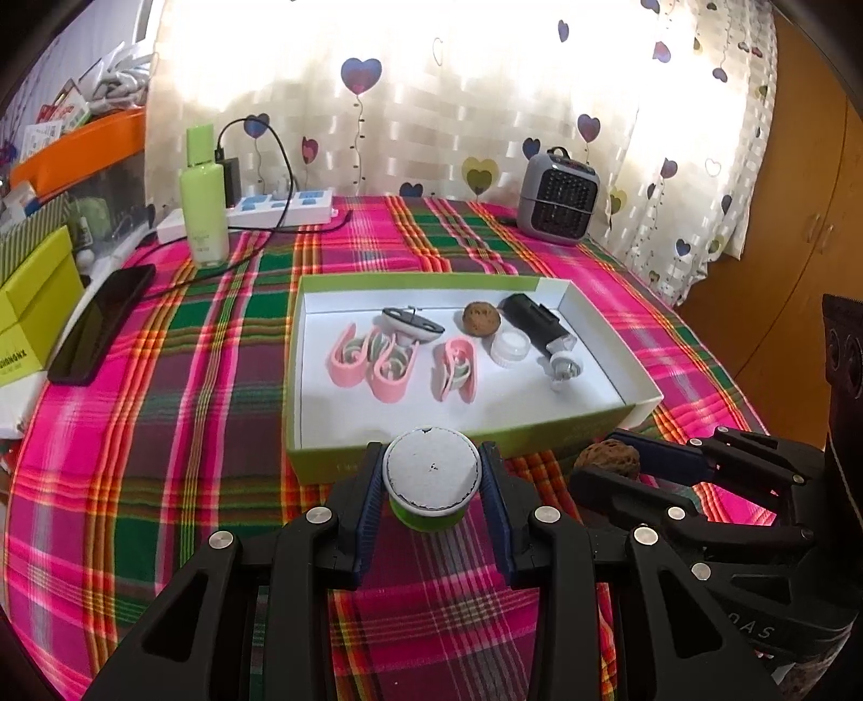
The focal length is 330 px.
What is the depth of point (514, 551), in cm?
6.9
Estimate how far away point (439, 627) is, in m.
0.117
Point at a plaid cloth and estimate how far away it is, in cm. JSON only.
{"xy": [162, 432], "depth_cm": 15.5}
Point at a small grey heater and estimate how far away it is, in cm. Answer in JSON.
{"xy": [559, 197], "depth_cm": 39.8}
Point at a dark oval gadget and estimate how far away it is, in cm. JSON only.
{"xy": [413, 322], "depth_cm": 22.6}
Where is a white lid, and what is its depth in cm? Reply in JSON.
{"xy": [430, 480], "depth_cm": 10.3}
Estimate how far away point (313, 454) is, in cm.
13.4
